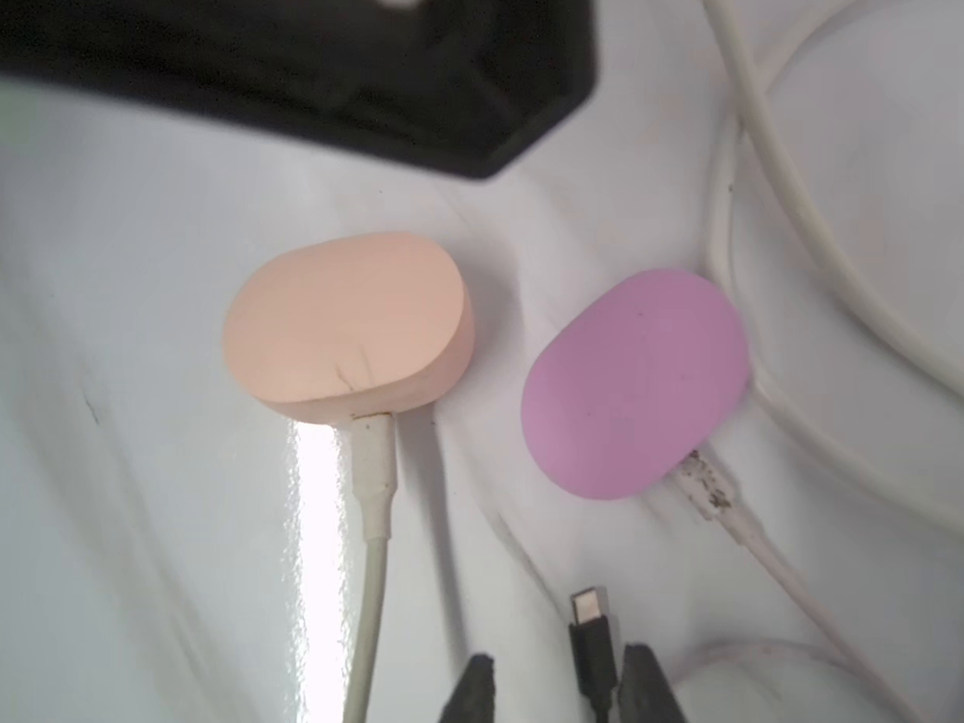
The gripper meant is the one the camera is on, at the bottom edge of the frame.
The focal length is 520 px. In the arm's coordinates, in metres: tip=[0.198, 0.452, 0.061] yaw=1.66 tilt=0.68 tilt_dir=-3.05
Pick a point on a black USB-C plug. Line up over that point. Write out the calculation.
Black USB-C plug: at (591, 610)
Spot straight below the gripper: (544, 640)
Error right in the image ≈ 0.012 m
Error up in the image ≈ 0.007 m
Image right, in the arm's axes = (cos(yaw), sin(yaw)) = (cos(1.66), sin(1.66)) = (-0.089, 0.996)
Image up, in the arm's axes = (-sin(yaw), cos(yaw)) = (-0.996, -0.089)
Move = error right × image right + error up × image up = 0.012 × (-0.089, 0.996) + 0.007 × (-0.996, -0.089) = (-0.008, 0.011) m
Goal = tip + move = (0.198, 0.452) + (-0.008, 0.011) = (0.190, 0.463) m
Length of the move = √((-0.008)² + 0.011²) = 0.014 m
Lined up before the move (within 0.02 m)? 0.014 < 0.02, so yes
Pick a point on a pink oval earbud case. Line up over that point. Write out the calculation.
Pink oval earbud case: at (633, 381)
Spot straight below the gripper: (544, 640)
Error right in the image ≈ 0.019 m
Error up in the image ≈ 0.059 m
Image right, in the arm's axes = (cos(yaw), sin(yaw)) = (cos(1.66), sin(1.66)) = (-0.089, 0.996)
Image up, in the arm's axes = (-sin(yaw), cos(yaw)) = (-0.996, -0.089)
Move = error right × image right + error up × image up = 0.019 × (-0.089, 0.996) + 0.059 × (-0.996, -0.089) = (-0.060, 0.014) m
Goal = tip + move = (0.198, 0.452) + (-0.060, 0.014) = (0.138, 0.466) m
Length of the move = √((-0.060)² + 0.014²) = 0.062 m
Lined up before the move (within 0.02 m)? 0.062 ≥ 0.02, so no
